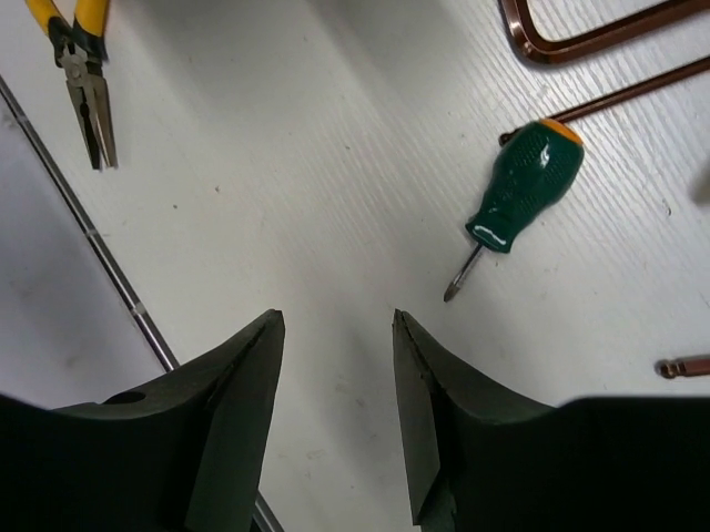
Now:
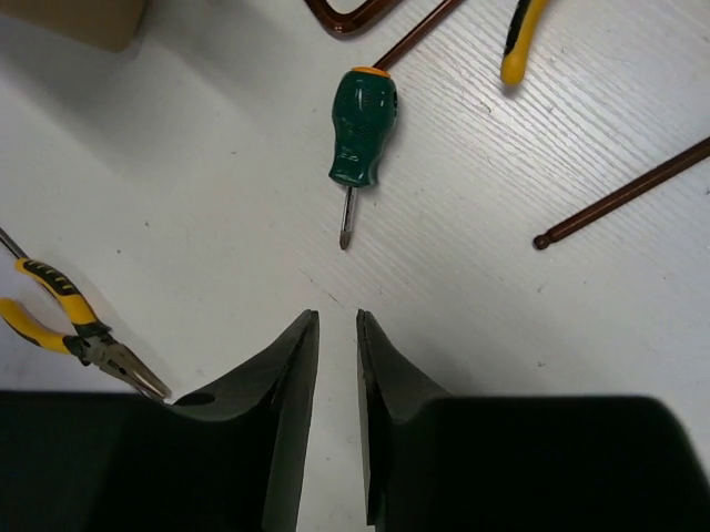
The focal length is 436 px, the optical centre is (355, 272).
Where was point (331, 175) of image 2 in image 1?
[468, 227]
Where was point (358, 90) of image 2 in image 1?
[545, 152]
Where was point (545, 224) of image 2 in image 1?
[677, 351]
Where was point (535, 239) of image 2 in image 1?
[660, 363]
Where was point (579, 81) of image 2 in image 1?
out of view
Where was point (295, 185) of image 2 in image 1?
[410, 211]
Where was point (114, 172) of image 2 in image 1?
[193, 116]
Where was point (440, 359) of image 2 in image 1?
hidden
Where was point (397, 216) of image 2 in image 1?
[517, 286]
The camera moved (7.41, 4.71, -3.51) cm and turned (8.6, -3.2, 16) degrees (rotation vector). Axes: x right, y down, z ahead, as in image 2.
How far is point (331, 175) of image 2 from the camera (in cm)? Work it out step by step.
Match in image 1: (468, 227)
Lens distortion: small
With the camera's turn undone = (468, 227) rotated by (-8.6, 3.2, -16) degrees = (485, 259)
Parallax in x = 485 − 331 = 154 px
Pixels from centre = 485 − 355 = 130 px
Depth = (focal length × move right − pixels from centre × move ahead) / parallax = (436 × 7.41 − 130 × (-3.51)) / 154 = (3230.76 − (-456.3)) / 154 = 3687.06 / 154 = 23.9 cm
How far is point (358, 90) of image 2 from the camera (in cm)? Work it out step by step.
Match in image 1: (545, 152)
Lens distortion: small
With the camera's turn undone = (545, 152) rotated by (-8.6, 3.2, -16) degrees = (535, 168)
Parallax in x = 535 − 358 = 177 px
Pixels from centre = 535 − 355 = 180 px
Depth = (focal length × move right − pixels from centre × move ahead) / parallax = (436 × 7.41 − 180 × (-3.51)) / 177 = (3230.76 − (-631.8)) / 177 = 3862.56 / 177 = 21.8 cm
